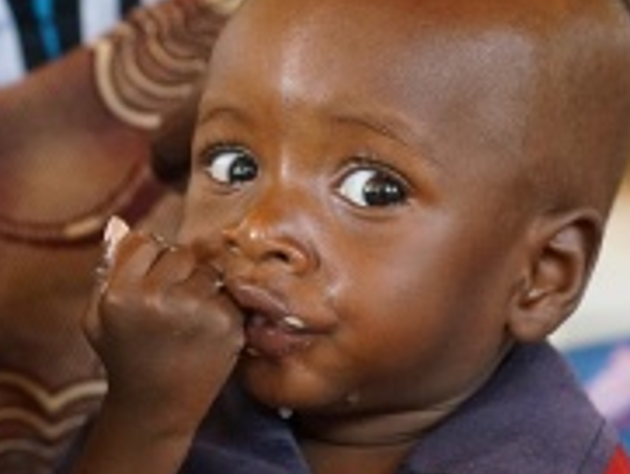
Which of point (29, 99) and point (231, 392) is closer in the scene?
point (231, 392)

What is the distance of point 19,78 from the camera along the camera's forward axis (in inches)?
47.4

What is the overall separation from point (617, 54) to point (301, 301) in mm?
164

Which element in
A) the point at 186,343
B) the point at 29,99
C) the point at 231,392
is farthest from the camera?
the point at 29,99

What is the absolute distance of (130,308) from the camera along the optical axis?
2.34ft

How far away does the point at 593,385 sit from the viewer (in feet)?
5.82

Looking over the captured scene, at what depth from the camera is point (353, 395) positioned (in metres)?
0.79

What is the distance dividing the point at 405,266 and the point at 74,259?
16.1 inches

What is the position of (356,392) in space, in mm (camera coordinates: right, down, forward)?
(16, 58, 785)

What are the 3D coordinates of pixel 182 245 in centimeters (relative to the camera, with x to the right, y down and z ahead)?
(-5, 0, 76)

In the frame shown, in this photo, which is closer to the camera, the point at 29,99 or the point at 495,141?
the point at 495,141

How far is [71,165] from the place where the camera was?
3.82 ft

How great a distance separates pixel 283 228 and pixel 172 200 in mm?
405

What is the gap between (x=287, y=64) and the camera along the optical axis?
2.55ft

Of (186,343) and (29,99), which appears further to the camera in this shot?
(29,99)

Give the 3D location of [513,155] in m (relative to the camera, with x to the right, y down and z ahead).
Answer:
(0.07, -0.03, 0.78)

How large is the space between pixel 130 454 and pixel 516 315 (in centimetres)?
16

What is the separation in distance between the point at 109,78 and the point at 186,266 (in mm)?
465

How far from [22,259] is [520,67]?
0.43 meters

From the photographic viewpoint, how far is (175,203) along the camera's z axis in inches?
45.1

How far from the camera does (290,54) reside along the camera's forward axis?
2.55ft

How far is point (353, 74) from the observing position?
0.77m

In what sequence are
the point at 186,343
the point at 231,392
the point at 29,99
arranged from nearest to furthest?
the point at 186,343, the point at 231,392, the point at 29,99
